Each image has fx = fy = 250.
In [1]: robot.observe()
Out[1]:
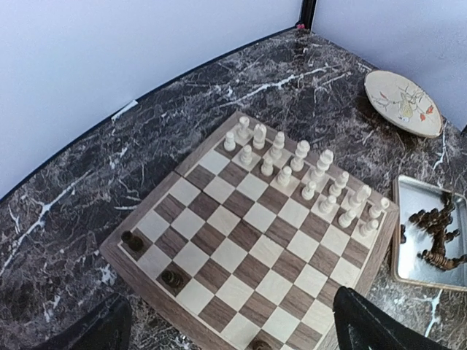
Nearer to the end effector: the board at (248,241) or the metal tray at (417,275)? the board
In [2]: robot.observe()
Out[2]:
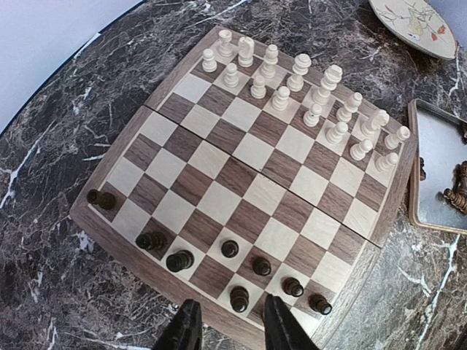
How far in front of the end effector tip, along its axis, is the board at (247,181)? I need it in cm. 14.4 cm
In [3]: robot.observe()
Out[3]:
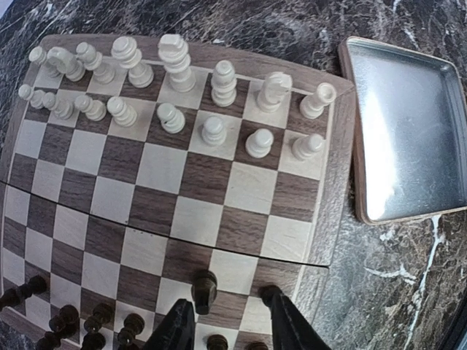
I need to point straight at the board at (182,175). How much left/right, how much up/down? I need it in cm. left: 3.2 cm / up: 2.1 cm
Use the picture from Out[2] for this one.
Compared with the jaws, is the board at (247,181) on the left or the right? right
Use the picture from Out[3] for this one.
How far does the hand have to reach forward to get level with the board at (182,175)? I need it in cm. 8.7 cm
